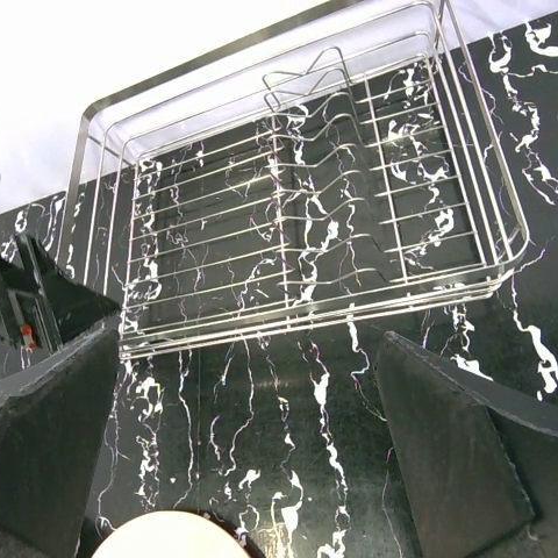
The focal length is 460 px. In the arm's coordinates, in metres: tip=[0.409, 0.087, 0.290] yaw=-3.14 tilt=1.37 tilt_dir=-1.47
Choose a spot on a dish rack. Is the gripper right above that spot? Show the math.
Dish rack: pixel (319, 186)
Going straight down, the gripper lands at: (388, 446)
Error right in the image ≈ -0.033 m
Error up in the image ≈ 0.270 m
Image right, in the arm's axes = (cos(yaw), sin(yaw)) = (cos(-3.14), sin(-3.14)) = (-1.000, -0.002)
Image up, in the arm's axes = (-sin(yaw), cos(yaw)) = (0.002, -1.000)
Move = error right × image right + error up × image up = -0.033 × (-1.000, -0.002) + 0.270 × (0.002, -1.000) = (0.034, -0.270) m
Goal = tip + move = (0.409, 0.087) + (0.034, -0.270) = (0.443, -0.183) m
Distance to move = √(0.034² + (-0.270)²) = 0.272 m
Lined up (within 0.02 m)? 0.272 ≥ 0.02, so no
